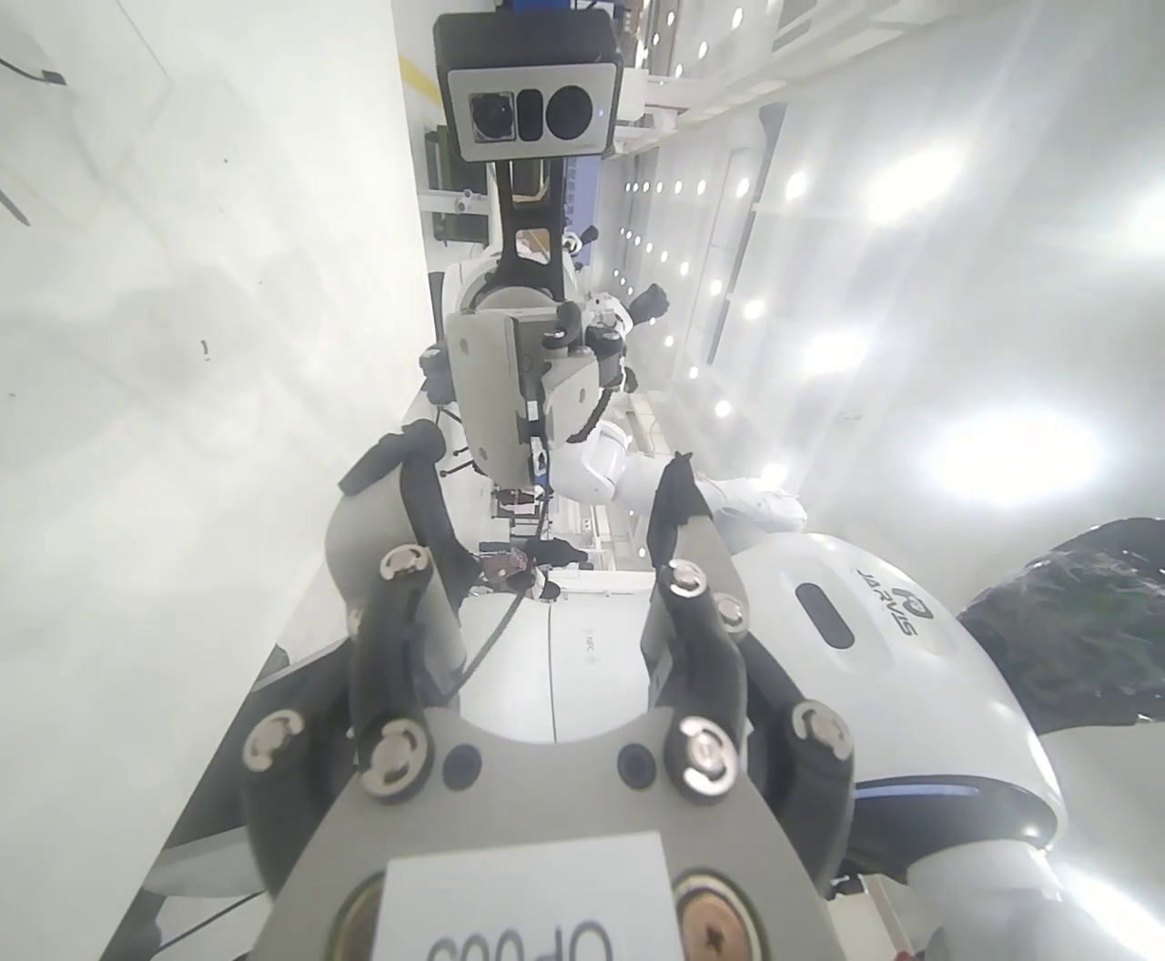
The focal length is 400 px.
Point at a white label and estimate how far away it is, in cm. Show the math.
Location: (596, 899)
Edge pixels: (382, 896), (672, 896)
Size in pixels = 672 - 382 = 290 px
True size ≈ 3.5 cm
Distance from the camera = focal length * true size / size in pixels = 400 * 3.5 / 290 = 4.8 cm
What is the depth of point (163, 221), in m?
0.217
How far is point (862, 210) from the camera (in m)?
4.028
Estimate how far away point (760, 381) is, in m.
5.234
